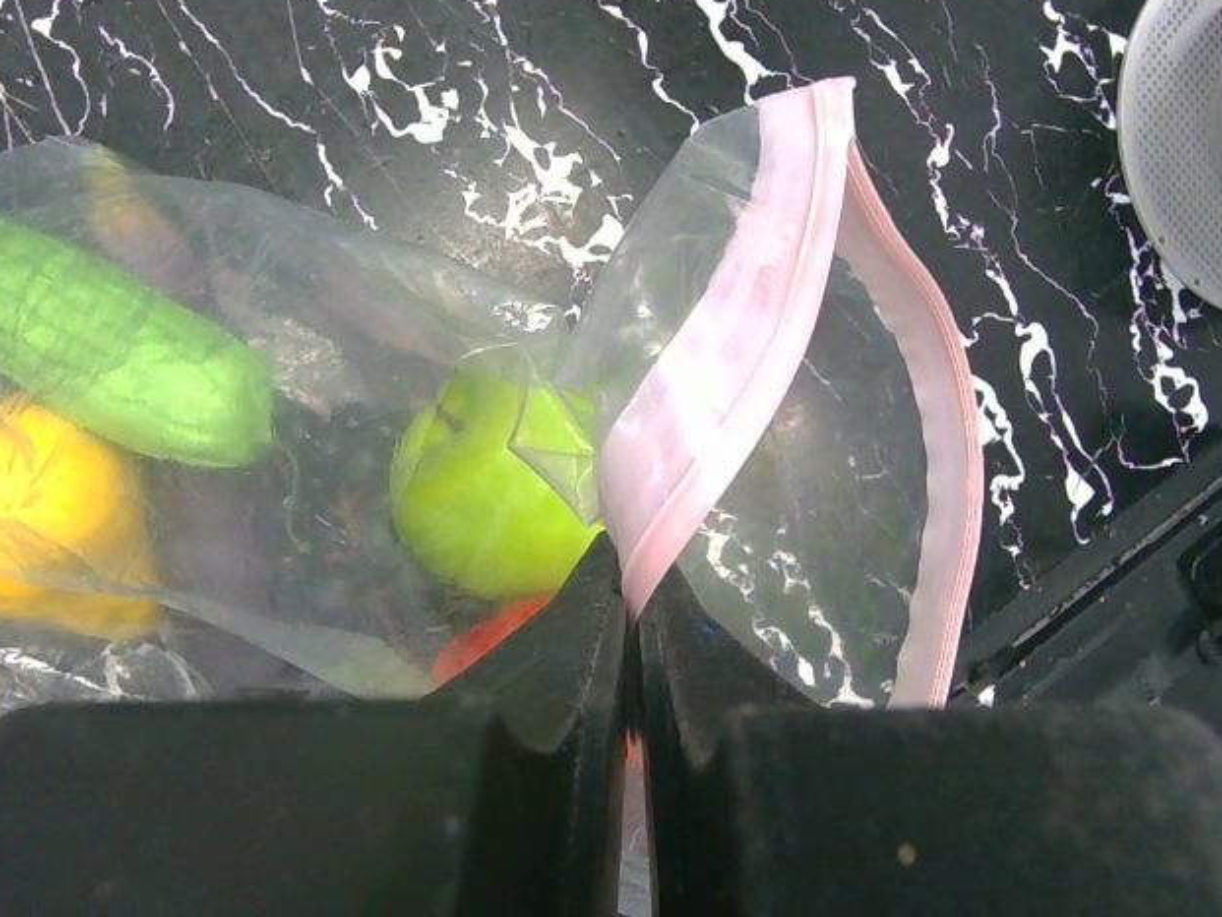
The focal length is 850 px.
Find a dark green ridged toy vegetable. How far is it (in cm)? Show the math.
Location: (122, 357)
Endpoints: (52, 408), (131, 276)
Size in pixels = √((131 - 52)² + (408 - 276)²) = 154 px
True size ≈ 4.6 cm
Depth = focal length × true size / size in pixels = 850 × 4.6 / 154 = 25.4 cm
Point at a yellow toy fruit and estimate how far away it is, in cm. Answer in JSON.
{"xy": [6, 512], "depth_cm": 24.3}
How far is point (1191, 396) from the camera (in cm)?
43.0
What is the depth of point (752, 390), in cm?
11.8
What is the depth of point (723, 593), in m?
0.37
